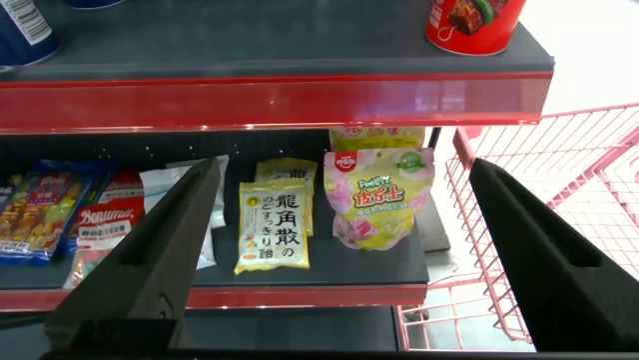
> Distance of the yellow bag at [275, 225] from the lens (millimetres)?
638 millimetres.
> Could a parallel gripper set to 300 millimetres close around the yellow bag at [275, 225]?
Yes.
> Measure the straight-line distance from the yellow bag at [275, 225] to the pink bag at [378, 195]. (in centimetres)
21.8 centimetres.
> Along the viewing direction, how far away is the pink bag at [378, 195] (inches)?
21.3 inches.
